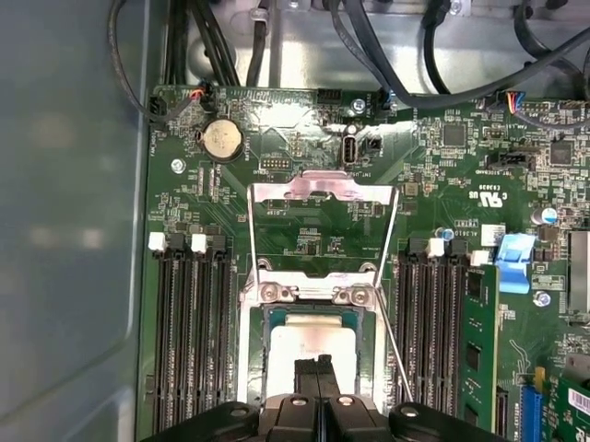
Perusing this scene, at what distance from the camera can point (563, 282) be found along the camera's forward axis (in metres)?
0.192

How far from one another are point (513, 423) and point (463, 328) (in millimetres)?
59

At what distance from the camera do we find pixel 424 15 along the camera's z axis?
209mm

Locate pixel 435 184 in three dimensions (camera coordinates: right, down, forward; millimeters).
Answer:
(76, -21, 194)

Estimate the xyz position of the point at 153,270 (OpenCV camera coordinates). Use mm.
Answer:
(-73, 24, 191)

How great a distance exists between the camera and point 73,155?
13.1 cm

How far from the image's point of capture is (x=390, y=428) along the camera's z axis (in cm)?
10.0

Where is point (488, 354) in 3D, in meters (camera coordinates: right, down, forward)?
(0.087, 0.058, 0.162)

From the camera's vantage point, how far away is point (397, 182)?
193mm

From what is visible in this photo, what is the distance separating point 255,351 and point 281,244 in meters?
0.057

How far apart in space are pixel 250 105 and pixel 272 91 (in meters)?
0.014

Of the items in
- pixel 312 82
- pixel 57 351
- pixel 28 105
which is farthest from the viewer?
pixel 312 82

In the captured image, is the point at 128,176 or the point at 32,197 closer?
the point at 32,197

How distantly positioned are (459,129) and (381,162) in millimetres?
46

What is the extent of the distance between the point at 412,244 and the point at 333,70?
0.359 ft

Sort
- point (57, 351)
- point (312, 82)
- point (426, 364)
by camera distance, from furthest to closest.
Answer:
1. point (312, 82)
2. point (426, 364)
3. point (57, 351)

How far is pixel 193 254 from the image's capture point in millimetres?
185

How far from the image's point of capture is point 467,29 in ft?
0.689

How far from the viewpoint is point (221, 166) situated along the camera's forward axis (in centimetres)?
19.4

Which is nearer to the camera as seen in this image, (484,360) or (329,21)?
(484,360)

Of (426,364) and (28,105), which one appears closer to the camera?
(28,105)

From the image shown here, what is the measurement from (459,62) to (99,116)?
0.192 meters

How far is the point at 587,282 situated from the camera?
0.601 ft
